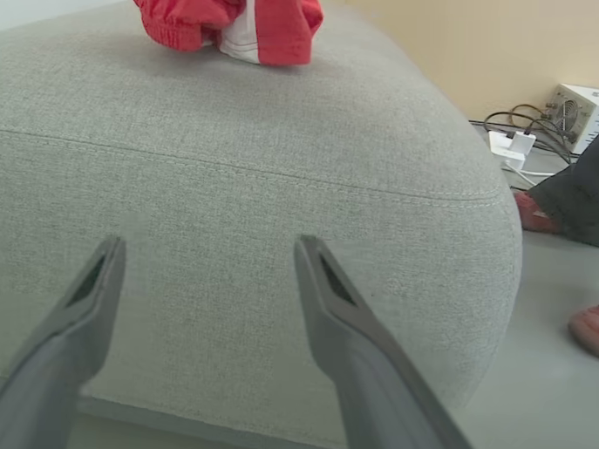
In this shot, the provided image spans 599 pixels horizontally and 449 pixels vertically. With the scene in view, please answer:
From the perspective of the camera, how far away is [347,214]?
27.3 cm

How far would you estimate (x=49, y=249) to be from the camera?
25.3 cm

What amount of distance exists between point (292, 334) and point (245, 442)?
0.12 meters

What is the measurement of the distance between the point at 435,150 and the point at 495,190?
4.7 centimetres

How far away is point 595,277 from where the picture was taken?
0.88 meters

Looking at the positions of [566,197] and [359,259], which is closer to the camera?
[359,259]

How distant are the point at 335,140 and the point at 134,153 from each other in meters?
0.13

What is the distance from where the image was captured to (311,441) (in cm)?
32.2

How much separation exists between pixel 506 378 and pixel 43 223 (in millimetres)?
602

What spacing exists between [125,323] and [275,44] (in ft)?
0.78

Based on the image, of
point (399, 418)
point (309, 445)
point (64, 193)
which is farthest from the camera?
point (309, 445)

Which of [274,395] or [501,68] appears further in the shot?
[501,68]

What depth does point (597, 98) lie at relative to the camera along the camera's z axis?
1554 millimetres

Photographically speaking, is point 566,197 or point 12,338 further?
point 566,197

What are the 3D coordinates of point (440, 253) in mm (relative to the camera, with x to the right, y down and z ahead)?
(85, 18, 284)

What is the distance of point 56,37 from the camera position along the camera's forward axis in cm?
34.9

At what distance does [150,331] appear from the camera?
0.904 ft

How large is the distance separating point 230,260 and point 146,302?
0.214 ft

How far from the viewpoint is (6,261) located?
0.25 metres

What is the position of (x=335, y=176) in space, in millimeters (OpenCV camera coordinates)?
(22, -30, 279)

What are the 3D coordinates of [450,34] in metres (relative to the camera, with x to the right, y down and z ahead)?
(0.479, -0.614, 1.503)

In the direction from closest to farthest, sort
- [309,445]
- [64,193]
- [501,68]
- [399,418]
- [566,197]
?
[399,418]
[64,193]
[309,445]
[566,197]
[501,68]

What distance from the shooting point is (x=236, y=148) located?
10.81 inches
